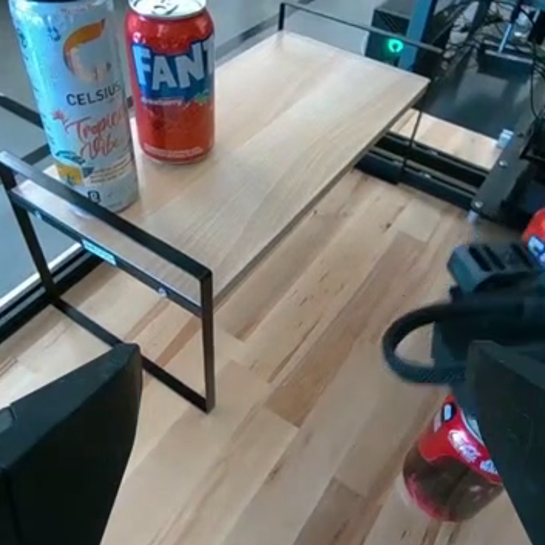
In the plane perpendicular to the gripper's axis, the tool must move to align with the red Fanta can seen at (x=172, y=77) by 7.5 cm left and 7.1 cm up.
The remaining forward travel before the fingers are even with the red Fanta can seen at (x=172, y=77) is 29.1 cm.
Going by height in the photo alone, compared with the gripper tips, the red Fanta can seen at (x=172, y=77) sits higher.
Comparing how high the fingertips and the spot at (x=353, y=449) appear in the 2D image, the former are higher.
